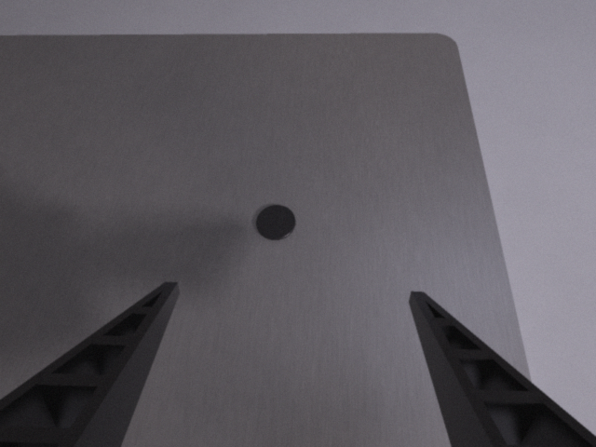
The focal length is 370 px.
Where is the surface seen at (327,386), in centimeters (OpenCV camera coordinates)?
(1.4, 7.6, 17.2)

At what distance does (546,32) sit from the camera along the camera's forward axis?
29.4 centimetres

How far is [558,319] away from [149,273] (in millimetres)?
216

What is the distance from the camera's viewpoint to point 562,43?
11.25 inches

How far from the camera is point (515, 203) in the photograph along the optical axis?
217 mm

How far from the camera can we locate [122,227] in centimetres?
22.1

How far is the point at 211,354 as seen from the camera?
0.597ft

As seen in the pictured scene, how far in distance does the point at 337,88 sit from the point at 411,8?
12.1 cm

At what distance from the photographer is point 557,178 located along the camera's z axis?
0.737ft

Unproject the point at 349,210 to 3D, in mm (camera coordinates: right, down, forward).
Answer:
(31, -8, 219)

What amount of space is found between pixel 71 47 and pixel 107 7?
6.2 centimetres

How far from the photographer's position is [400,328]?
0.183 metres

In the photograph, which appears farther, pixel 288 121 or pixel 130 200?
pixel 288 121

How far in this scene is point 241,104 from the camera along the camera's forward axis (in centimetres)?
26.8

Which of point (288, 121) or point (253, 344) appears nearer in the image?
point (253, 344)

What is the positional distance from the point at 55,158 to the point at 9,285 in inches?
3.61

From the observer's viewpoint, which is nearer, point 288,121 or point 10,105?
point 288,121
